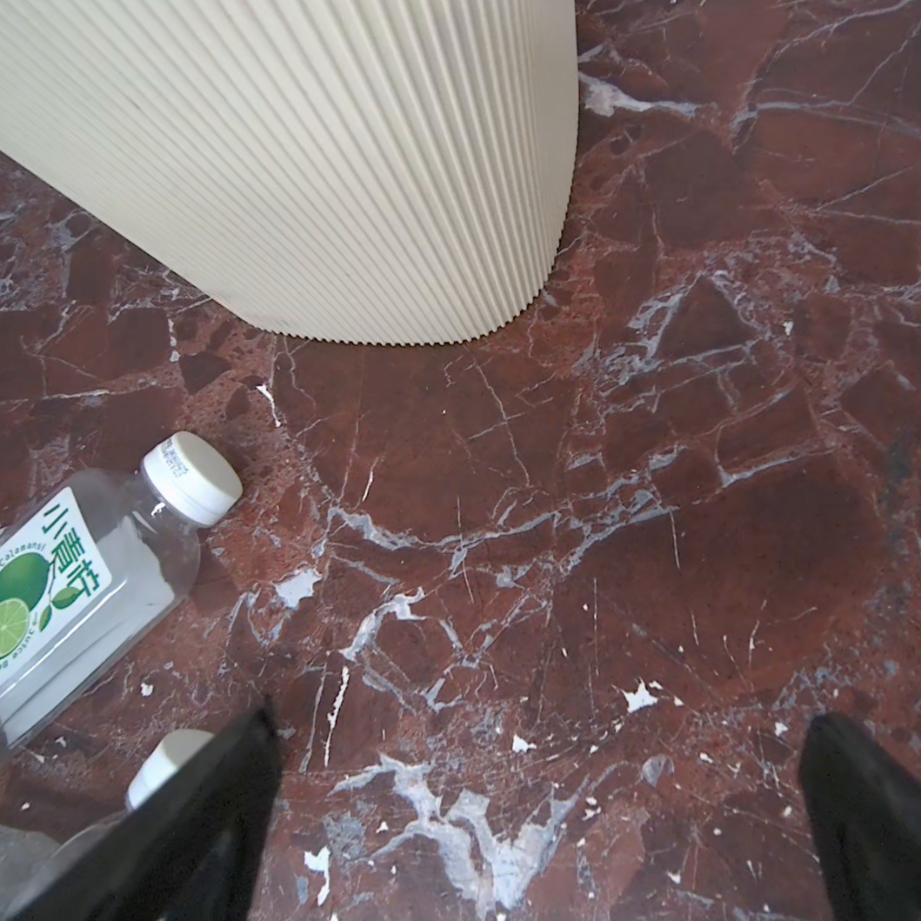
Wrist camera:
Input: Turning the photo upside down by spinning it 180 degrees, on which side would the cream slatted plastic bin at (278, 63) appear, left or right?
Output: Right.
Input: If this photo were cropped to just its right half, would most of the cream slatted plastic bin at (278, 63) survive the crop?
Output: No.
